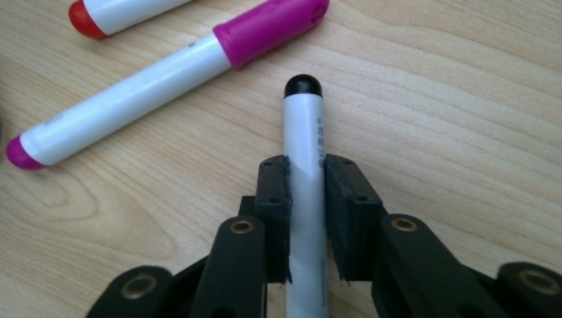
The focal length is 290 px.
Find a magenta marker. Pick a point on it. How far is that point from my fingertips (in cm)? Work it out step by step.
Where the fingertips would meet: at (303, 175), depth ≈ 11.2 cm
Magenta marker: at (240, 39), depth ≈ 10.9 cm
Forward = object depth - fingertip depth = 10.9 - 11.2 = -0.3 cm
Right of the fingertips ≈ -2.4 cm
Down from the fingertips ≈ -5.2 cm
Total distance = √(forward² + right² + down²) = √((-0.3)² + (-2.4)² + (-5.2)²) = 5.7 cm
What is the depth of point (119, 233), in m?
0.112
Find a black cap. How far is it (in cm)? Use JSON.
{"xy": [302, 84], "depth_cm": 8.9}
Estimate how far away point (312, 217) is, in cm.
8.5
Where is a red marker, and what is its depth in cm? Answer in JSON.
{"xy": [100, 16], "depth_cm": 11.3}
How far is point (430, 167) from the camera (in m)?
0.113
